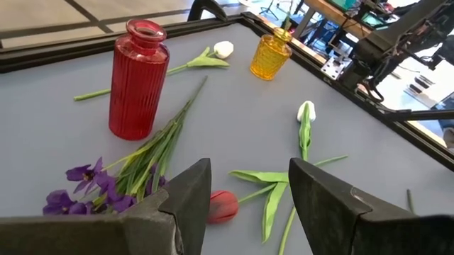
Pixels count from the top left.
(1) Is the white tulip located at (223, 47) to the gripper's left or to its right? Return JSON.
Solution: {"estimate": "left"}
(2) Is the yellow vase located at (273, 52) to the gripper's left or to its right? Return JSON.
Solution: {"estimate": "right"}
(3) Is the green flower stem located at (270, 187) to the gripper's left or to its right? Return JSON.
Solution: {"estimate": "right"}
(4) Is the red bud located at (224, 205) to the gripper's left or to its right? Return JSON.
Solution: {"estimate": "left"}
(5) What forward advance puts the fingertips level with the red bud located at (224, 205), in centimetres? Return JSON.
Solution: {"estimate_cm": 10.5}
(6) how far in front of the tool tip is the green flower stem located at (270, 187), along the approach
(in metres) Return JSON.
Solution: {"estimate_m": 0.165}
